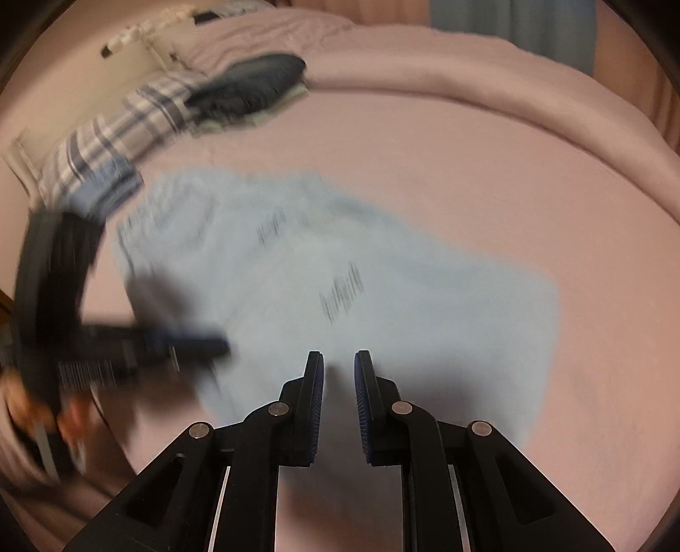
Find the distance between the spot at (349, 150) and the camera.

264 mm

How far from the camera would you say the spot at (214, 128) is?

409 mm

Compared with the spot at (534, 207), is the spot at (331, 296) closer to the camera? Reply YES or NO.

YES

Work out how far the spot at (491, 307) is from the spot at (331, 296).

93 mm

How far away does the spot at (310, 86) sit from the point where this was shot?

443 mm

Compute the depth of the spot at (491, 307) in camera coordinates.

133 mm

From the spot at (310, 86), how far is the spot at (222, 197)?

398 mm

